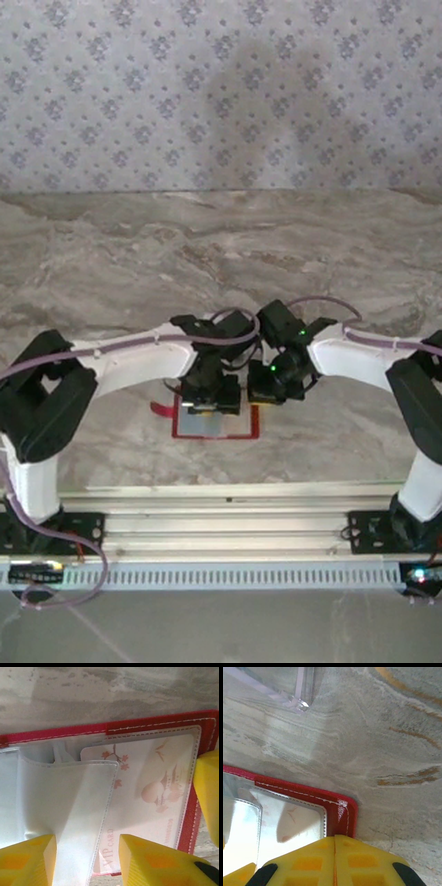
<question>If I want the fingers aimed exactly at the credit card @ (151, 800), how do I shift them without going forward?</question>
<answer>Right: 3.5 centimetres, then up: 1.7 centimetres</answer>
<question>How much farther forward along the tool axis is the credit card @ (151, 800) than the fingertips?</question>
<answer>About 1.5 centimetres</answer>
